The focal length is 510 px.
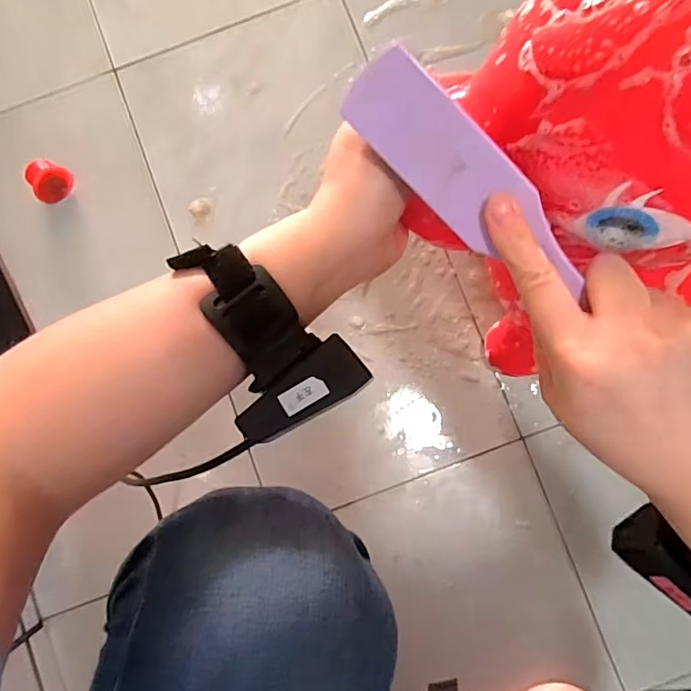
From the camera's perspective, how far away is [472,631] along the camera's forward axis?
0.58 metres

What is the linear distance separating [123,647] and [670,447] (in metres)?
0.26

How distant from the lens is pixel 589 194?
221mm

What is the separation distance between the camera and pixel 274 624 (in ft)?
0.73

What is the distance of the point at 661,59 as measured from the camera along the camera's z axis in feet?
0.59

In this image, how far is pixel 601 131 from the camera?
7.86 inches

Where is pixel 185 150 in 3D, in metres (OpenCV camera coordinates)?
(-0.194, -0.237, 0.609)

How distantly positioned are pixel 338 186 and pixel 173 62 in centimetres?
50.3

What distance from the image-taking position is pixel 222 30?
624 mm

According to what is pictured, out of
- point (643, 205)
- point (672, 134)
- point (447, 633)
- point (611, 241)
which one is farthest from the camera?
point (447, 633)

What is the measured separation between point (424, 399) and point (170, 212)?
37.7 centimetres

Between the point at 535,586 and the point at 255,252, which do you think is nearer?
the point at 255,252

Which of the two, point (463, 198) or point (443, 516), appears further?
point (443, 516)

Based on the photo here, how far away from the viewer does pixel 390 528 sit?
58.0 cm

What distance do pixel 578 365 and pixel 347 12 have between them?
59.2 centimetres

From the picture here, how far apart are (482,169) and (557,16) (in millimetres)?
63

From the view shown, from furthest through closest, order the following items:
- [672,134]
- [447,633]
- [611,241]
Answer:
1. [447,633]
2. [611,241]
3. [672,134]

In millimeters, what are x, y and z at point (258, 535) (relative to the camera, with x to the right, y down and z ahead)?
(-42, 91, 246)

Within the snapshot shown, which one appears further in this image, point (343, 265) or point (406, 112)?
point (343, 265)

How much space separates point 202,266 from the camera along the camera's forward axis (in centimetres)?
24.4

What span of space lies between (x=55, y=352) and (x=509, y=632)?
22.60 inches

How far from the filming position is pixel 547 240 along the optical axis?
235 millimetres

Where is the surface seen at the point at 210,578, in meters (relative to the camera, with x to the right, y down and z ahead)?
(-0.061, 0.105, 0.232)
